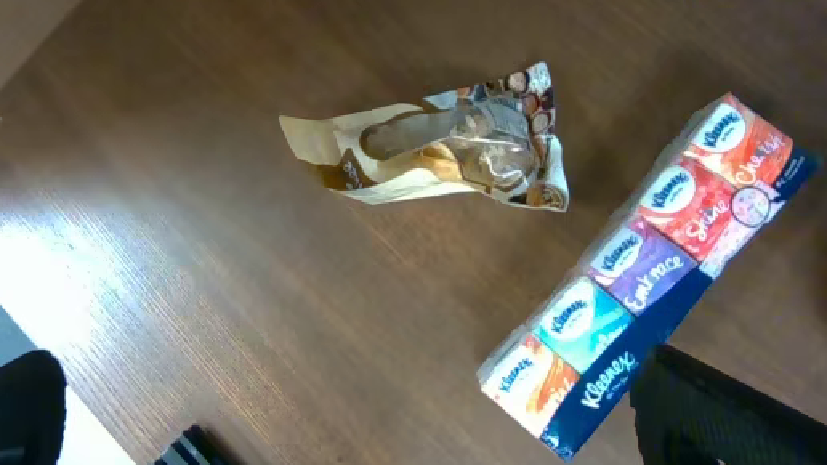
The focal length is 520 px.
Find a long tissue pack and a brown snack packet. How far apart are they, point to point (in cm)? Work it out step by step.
Long tissue pack: pixel (733, 169), depth ≈ 34.6 cm
Brown snack packet: pixel (470, 140), depth ≈ 37.9 cm
Offset across the image ≈ 17.3 cm
Depth offset = 37.9 - 34.6 = 3.3 cm
Total distance = sqrt(offset across the image^2 + depth offset^2) = sqrt(17.3^2 + 3.3^2) = 17.6 cm
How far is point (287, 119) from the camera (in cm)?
40.7
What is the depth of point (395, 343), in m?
0.42
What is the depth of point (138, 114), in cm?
47.1
